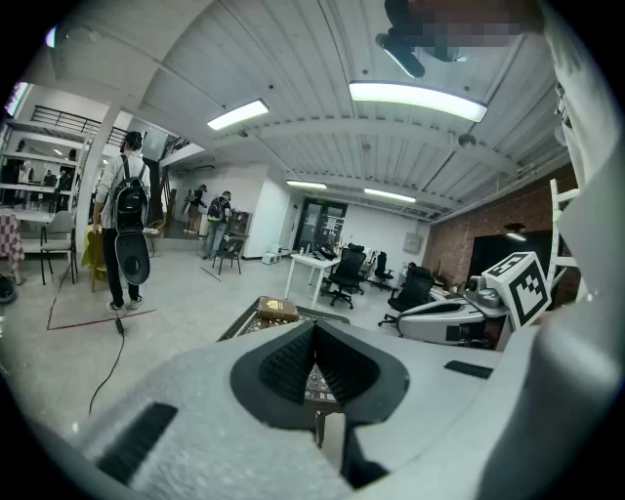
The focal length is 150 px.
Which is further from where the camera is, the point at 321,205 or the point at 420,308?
the point at 321,205

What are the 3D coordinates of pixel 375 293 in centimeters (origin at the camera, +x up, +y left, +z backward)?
(-124.3, -177.8, -389.8)

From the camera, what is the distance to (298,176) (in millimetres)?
4095

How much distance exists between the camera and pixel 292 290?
276.7cm

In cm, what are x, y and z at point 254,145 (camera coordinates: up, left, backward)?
(239.0, 132.7, -281.5)

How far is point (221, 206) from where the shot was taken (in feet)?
9.327

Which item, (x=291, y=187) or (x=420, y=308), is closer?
(x=420, y=308)

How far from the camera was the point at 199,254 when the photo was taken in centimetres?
311.4

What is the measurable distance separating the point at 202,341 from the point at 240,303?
2.732 feet

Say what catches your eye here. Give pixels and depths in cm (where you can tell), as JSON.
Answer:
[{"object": "backpack", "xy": [126, 220]}, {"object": "brown block", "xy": [277, 309], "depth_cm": 75.6}, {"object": "mesh table", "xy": [244, 328]}]

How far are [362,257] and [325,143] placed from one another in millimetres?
2315

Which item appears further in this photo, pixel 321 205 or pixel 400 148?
pixel 321 205

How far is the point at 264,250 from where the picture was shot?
445.3cm

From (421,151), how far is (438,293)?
232.9 cm

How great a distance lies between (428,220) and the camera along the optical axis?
13.275ft

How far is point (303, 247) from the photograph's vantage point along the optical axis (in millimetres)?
2417

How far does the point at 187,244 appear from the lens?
3008 mm

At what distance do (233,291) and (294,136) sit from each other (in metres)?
2.931
